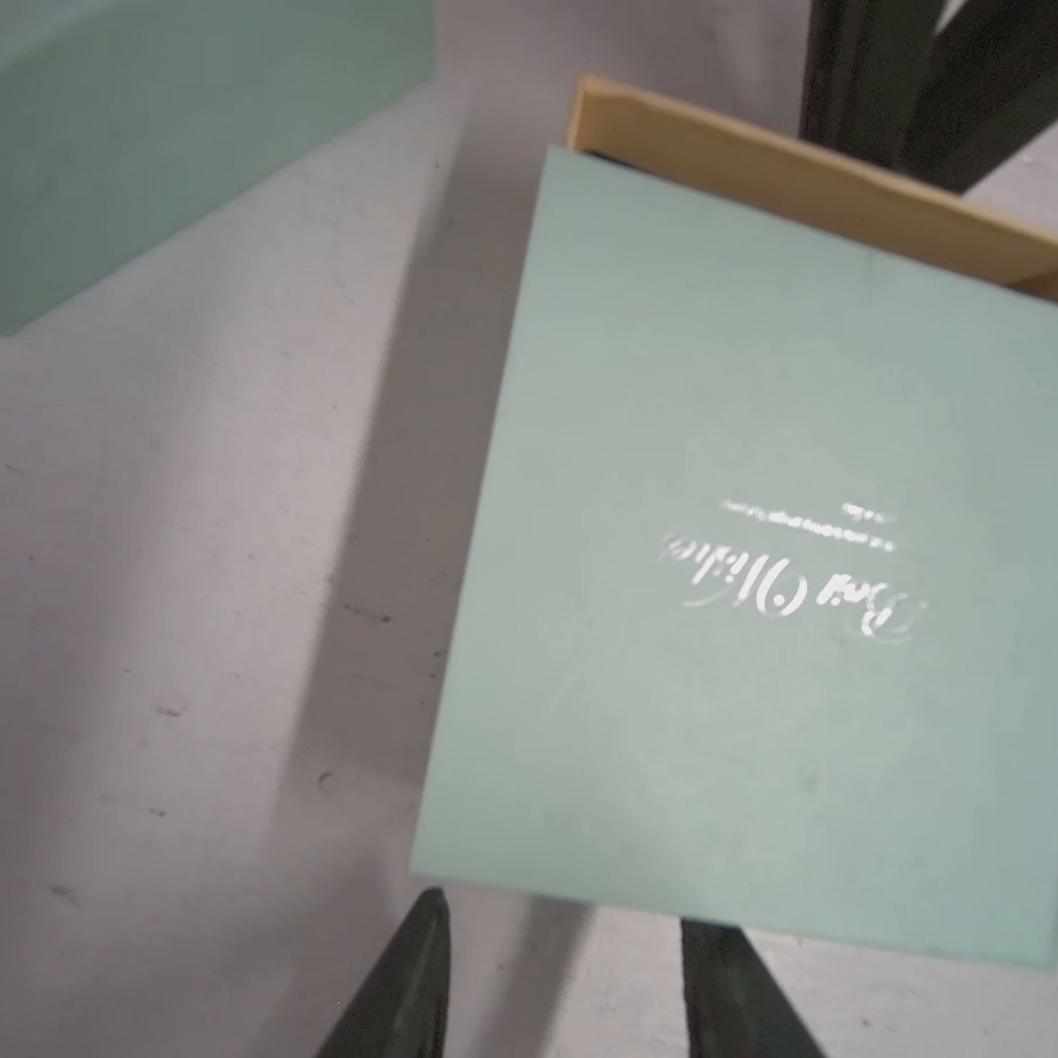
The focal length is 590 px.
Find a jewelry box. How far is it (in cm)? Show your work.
Pixel: (767, 733)
Opposite edges: (731, 926), (861, 167)
Size in the image = √((861 − 731)² + (926 − 167)²) = 770 px
Physical size ≈ 10.7 cm
Distance from the camera = focal length × physical size / size in the image = 590 × 10.7 / 770 = 8.2 cm
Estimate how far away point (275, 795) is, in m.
0.104
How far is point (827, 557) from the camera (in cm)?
8.8
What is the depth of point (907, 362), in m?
0.091
